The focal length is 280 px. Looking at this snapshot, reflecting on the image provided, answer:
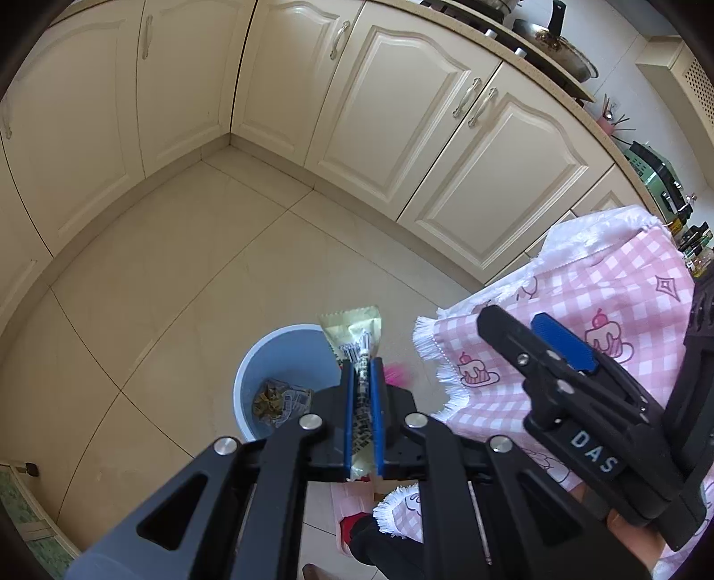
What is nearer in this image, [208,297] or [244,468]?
[244,468]

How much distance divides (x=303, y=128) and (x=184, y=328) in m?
0.75

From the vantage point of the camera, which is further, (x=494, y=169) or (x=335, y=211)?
(x=335, y=211)

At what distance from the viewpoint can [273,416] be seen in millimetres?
528

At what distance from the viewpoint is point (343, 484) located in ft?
1.74

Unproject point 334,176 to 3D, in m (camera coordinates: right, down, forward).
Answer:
(-0.090, -0.442, 0.926)

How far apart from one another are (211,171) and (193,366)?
2.508 feet

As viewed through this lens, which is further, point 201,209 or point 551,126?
point 201,209

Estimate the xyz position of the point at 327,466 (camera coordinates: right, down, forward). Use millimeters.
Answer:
(-9, 47, 66)

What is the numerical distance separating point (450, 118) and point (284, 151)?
628 mm

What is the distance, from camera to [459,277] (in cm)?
101.6

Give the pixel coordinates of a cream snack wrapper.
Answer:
(354, 332)

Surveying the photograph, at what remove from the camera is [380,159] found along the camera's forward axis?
804 millimetres

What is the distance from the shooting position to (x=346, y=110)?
718 mm

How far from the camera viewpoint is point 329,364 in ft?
1.77

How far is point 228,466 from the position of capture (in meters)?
0.06

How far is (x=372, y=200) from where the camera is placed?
36.95 inches

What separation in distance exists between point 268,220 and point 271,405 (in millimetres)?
611
